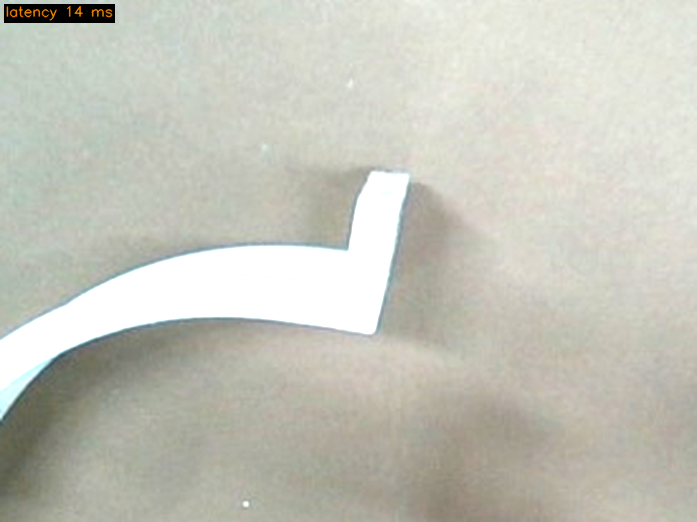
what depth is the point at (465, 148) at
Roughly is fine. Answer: 19 cm.
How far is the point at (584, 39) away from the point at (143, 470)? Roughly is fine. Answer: 13 cm.
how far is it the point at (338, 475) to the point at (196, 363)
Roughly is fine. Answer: 4 cm.
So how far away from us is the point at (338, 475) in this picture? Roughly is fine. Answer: 21 cm.
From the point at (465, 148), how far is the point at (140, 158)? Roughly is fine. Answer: 6 cm.
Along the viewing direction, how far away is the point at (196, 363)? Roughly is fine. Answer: 21 cm.
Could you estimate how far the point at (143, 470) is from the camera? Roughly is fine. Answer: 21 cm.
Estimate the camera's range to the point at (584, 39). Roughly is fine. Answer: 18 cm.
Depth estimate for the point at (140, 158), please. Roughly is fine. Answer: 20 cm.
